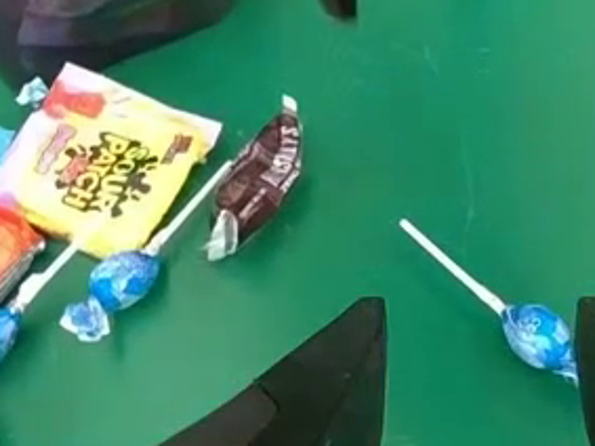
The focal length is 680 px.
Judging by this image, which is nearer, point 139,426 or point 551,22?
point 139,426

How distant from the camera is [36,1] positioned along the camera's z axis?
0.311m

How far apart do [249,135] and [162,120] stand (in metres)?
0.037

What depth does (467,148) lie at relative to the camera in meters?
0.285

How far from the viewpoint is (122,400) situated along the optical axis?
0.813 ft

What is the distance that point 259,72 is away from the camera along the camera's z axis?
333 millimetres

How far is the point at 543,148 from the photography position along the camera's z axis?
0.279m

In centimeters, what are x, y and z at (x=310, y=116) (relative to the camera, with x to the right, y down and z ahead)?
(0.7, -4.8, 31.1)

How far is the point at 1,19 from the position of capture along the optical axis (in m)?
0.314

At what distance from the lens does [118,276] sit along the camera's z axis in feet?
0.847

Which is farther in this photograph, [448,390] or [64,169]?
[64,169]

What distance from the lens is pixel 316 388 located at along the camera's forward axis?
0.242 feet

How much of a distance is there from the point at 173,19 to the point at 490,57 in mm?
157

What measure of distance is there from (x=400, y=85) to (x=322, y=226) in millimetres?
84

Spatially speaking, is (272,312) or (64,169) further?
(64,169)

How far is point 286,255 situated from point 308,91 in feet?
0.295

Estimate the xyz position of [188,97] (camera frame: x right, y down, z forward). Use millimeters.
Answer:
(-50, -59, 331)
